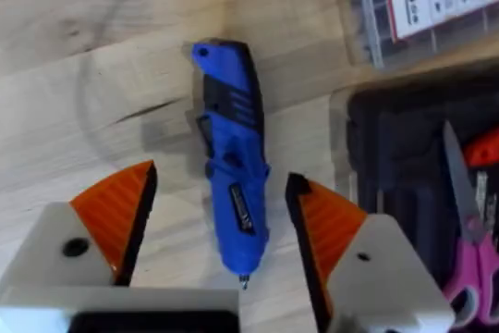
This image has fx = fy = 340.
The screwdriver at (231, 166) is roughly 5.0 cm across.
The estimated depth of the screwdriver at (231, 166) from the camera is 27.2 cm.
